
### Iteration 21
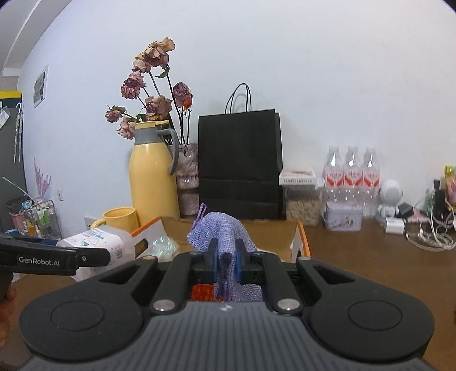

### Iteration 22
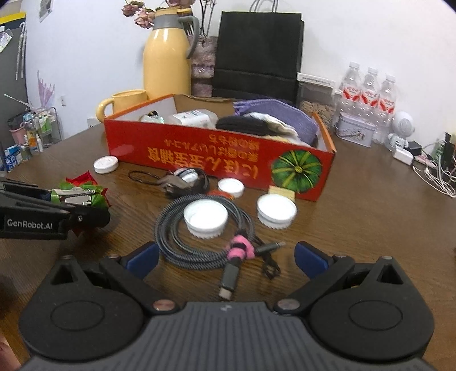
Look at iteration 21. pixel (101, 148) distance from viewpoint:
985 millimeters
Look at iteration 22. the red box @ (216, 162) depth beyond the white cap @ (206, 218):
65 millimeters
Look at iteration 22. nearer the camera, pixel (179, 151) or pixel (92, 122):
Pixel (179, 151)
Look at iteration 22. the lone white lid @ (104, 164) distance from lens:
283 millimeters
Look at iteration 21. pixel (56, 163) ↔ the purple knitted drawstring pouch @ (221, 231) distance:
1736 millimeters
